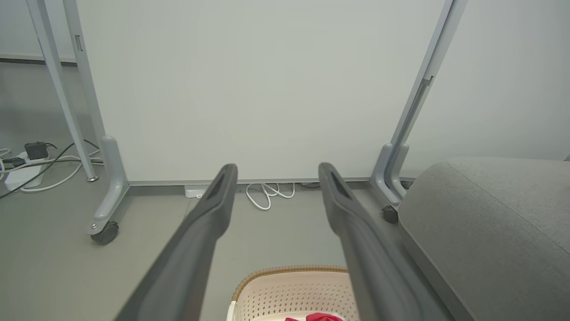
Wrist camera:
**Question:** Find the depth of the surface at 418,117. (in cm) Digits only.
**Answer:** 80.6

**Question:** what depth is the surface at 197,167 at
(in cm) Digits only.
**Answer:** 73.4

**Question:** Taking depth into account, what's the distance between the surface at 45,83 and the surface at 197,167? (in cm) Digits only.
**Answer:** 139.3

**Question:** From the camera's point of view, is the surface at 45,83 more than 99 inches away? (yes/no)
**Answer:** No

